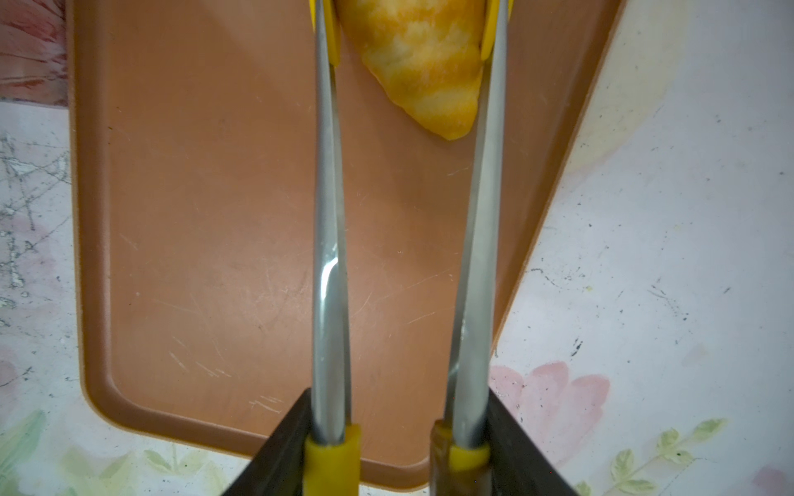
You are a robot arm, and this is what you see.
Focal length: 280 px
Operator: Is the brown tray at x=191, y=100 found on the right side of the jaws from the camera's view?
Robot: No.
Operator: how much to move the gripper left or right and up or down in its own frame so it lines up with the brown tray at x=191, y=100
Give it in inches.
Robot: Left by 4.6in, then up by 3.3in.
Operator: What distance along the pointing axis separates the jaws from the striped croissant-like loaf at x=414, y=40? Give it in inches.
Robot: 2.7in.
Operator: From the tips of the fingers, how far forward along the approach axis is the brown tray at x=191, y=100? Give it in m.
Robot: 0.112m.
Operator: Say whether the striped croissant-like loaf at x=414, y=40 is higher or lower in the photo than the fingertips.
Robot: Higher.
